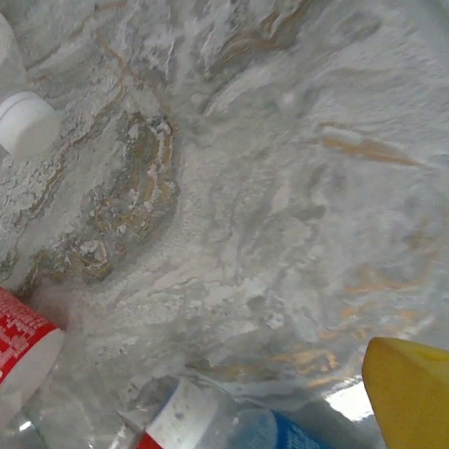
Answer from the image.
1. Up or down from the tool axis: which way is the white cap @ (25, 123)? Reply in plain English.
In the end effector's frame, the vertical direction toward the white cap @ (25, 123) is up.
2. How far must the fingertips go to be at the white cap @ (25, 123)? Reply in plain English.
The gap from the gripper tips to the white cap @ (25, 123) is around 5.6 inches.
